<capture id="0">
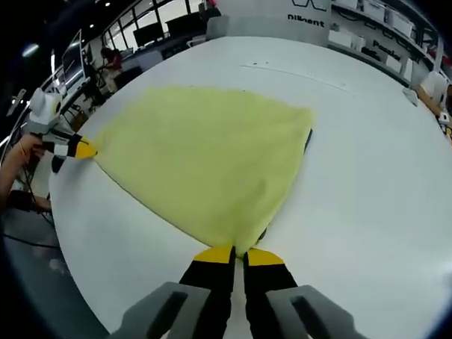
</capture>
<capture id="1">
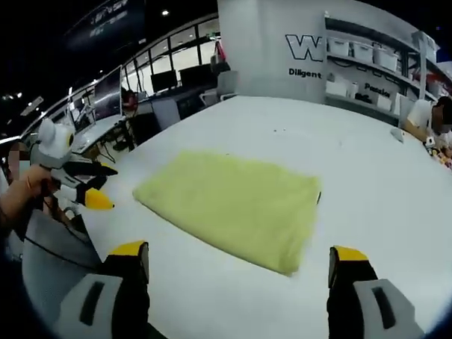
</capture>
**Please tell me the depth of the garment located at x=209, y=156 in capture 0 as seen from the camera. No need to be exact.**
approximately 0.17 m

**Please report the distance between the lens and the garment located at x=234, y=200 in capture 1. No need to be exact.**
approximately 0.28 m

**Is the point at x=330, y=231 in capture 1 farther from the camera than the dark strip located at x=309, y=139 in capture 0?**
yes

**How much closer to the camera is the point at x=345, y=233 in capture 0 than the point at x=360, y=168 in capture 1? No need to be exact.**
0.19 m

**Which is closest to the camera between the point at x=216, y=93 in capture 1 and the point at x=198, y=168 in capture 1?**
the point at x=198, y=168 in capture 1

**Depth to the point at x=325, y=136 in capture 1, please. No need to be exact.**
approximately 0.45 m

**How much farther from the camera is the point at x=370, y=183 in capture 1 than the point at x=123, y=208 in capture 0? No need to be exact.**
0.10 m

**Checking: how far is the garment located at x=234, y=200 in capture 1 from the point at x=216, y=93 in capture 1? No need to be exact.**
approximately 2.32 m

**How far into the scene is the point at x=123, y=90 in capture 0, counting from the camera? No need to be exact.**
approximately 0.43 m

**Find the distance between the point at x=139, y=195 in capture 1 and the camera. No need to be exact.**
approximately 0.33 m

